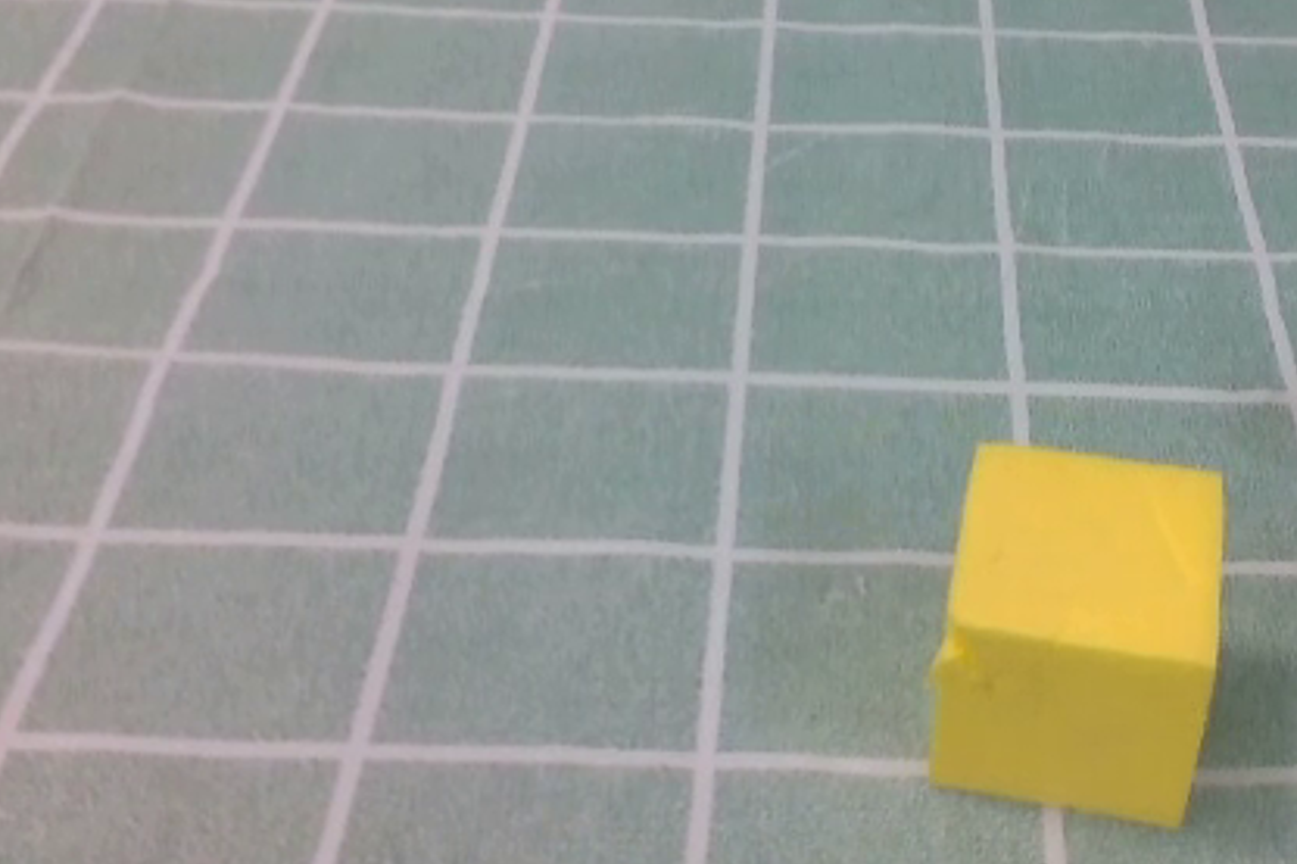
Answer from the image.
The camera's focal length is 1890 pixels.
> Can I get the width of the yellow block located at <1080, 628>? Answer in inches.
1.4 in
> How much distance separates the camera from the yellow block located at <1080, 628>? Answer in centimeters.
24.0 cm
